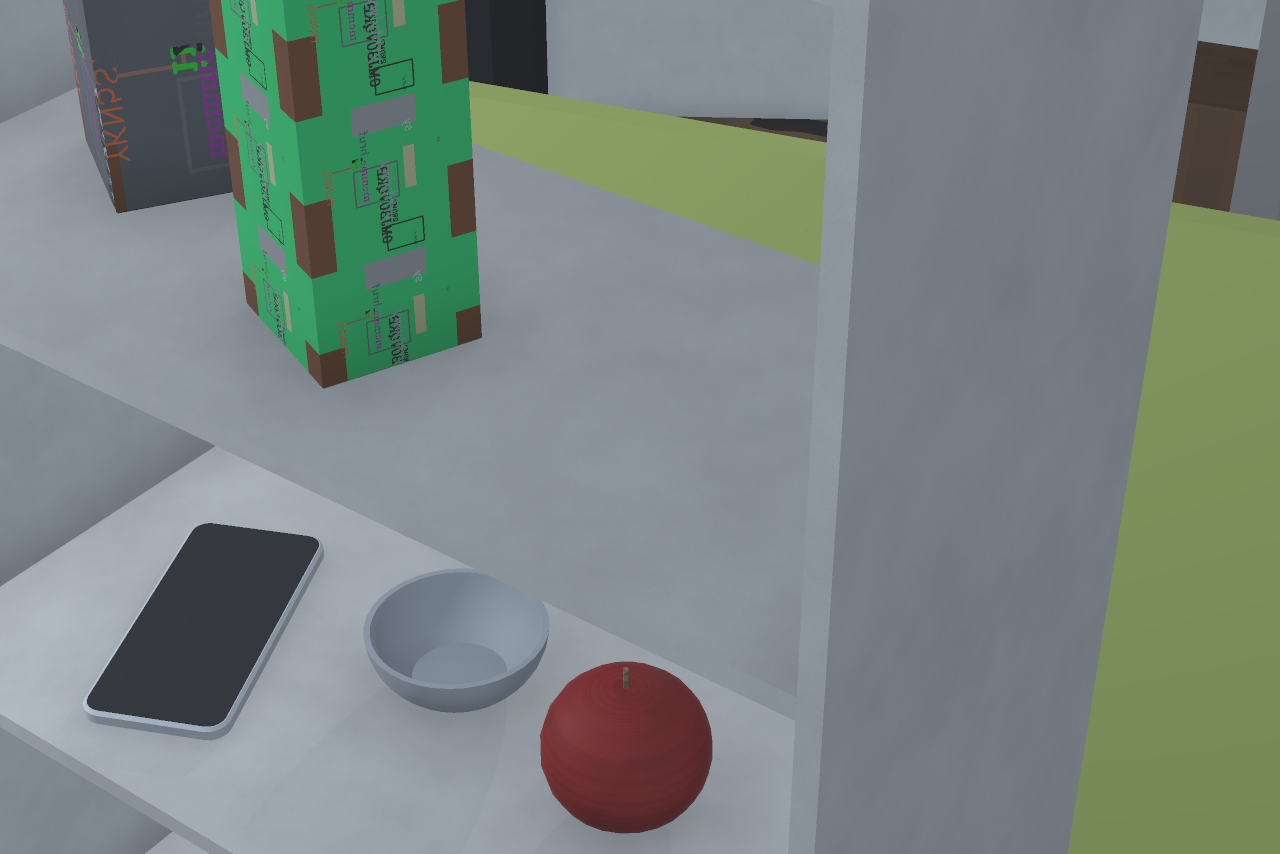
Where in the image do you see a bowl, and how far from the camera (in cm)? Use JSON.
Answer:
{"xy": [455, 639], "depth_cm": 103.6}

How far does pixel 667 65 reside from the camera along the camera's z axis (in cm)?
384.9

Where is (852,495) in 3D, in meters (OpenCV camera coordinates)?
(0.061, 0.020, 0.615)

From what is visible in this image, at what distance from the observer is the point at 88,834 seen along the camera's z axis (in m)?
1.202

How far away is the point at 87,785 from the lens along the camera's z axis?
1187 mm

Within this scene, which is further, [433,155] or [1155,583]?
[1155,583]

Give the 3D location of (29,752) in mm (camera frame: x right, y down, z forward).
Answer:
(-325, 173, 1138)

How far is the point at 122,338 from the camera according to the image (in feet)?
2.713

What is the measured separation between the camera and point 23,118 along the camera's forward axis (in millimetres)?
981

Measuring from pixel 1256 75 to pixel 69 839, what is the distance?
1545mm

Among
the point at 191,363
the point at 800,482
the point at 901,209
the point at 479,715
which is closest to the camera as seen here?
the point at 901,209

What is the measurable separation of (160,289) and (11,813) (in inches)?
16.28

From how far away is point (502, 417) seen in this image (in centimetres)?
78.3

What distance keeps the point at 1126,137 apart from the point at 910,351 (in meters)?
0.139

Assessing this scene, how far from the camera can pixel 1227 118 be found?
9.467 feet

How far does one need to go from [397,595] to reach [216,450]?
0.202m

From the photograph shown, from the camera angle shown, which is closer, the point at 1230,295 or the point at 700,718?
the point at 700,718

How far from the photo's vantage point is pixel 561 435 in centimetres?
77.3
